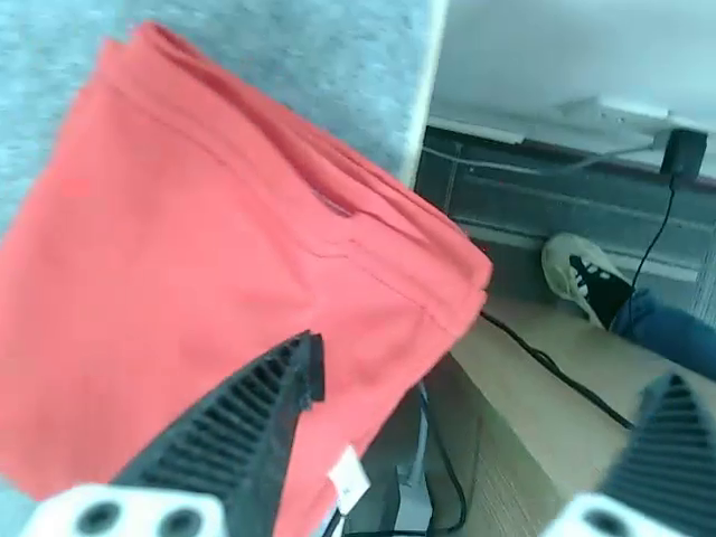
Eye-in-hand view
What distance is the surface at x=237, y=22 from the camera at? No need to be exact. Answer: 0.18 m.
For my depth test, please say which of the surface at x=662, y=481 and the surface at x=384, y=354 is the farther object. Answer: The surface at x=384, y=354.
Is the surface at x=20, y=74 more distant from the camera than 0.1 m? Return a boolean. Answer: True
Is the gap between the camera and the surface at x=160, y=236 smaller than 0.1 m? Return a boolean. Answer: False
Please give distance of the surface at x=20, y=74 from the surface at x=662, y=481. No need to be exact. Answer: 0.23 m.
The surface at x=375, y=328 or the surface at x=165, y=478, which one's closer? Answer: The surface at x=165, y=478.
